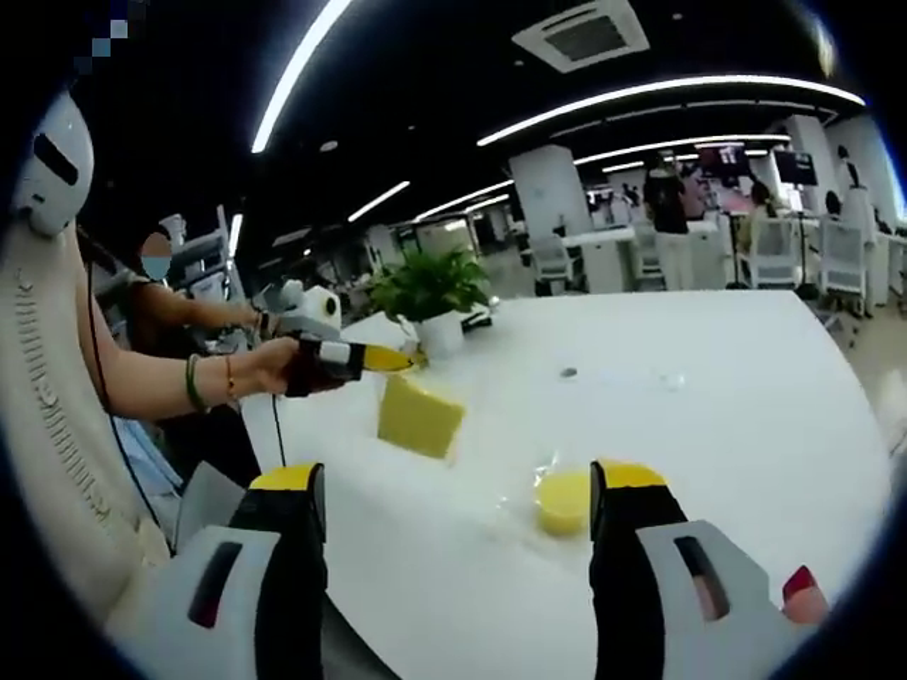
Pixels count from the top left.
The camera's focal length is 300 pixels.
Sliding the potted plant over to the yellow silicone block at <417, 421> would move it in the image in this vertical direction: down.
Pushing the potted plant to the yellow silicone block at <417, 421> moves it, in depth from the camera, closer
